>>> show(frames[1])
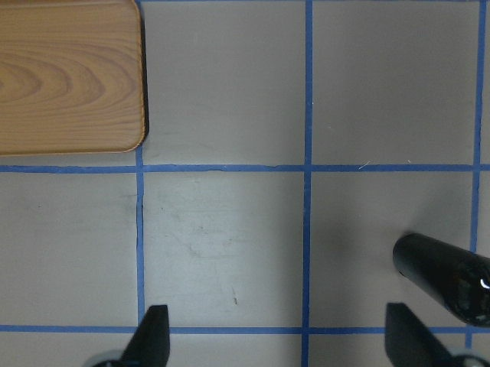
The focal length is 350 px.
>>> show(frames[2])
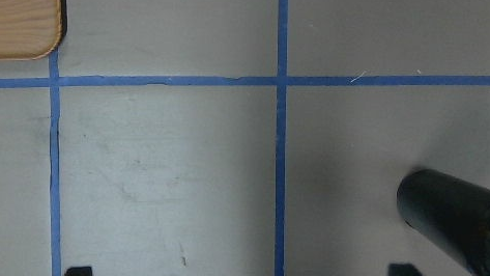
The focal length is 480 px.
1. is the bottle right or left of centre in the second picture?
right
